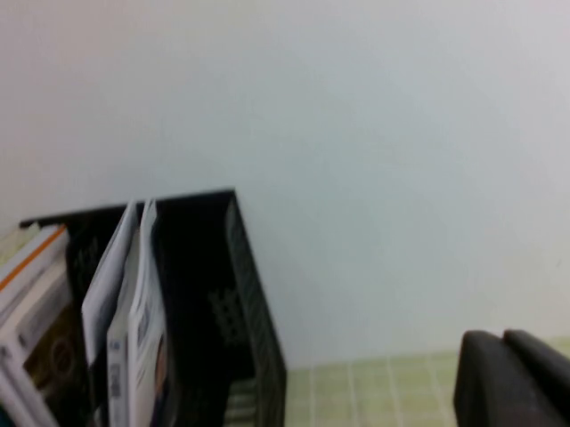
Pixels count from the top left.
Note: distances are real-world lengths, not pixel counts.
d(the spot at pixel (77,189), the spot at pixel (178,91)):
16.0 cm
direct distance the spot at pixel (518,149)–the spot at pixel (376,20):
19.5 cm
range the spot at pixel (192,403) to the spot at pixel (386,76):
38.4 cm
